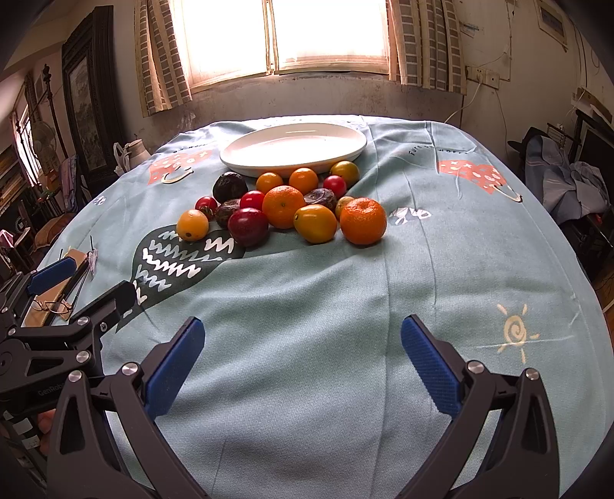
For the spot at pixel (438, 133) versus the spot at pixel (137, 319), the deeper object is the spot at pixel (438, 133).
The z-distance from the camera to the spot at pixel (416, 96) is 85 centimeters.
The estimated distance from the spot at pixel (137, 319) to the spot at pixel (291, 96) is 116 centimeters.
